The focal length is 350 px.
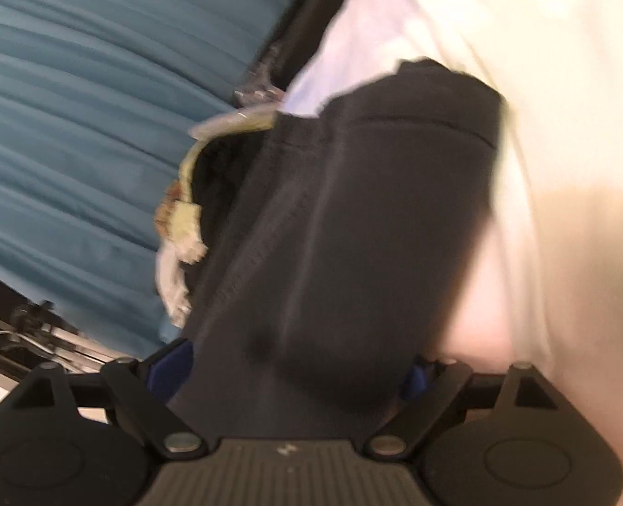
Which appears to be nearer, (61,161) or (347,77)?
(347,77)

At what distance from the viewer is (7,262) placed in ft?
3.235

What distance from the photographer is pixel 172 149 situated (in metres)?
1.227

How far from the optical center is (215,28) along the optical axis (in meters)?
1.162

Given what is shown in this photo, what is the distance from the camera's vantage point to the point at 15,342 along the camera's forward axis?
0.850 metres

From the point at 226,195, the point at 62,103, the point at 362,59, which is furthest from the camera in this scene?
the point at 62,103

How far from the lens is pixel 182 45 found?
1127 mm

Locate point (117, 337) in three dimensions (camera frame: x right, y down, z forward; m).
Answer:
(-0.718, 0.313, 1.118)

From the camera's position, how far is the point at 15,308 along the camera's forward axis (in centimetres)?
120.9

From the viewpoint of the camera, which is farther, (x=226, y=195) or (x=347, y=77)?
(x=226, y=195)

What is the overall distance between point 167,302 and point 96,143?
2.276 feet

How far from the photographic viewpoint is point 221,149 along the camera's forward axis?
909 millimetres

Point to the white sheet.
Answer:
[572, 146]

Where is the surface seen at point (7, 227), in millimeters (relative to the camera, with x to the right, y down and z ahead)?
(-1208, -113, 988)

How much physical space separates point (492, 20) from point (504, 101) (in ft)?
0.214

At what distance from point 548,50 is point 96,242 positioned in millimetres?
1432

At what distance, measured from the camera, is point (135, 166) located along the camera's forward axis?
118.3cm

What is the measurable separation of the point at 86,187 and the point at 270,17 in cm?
103.8
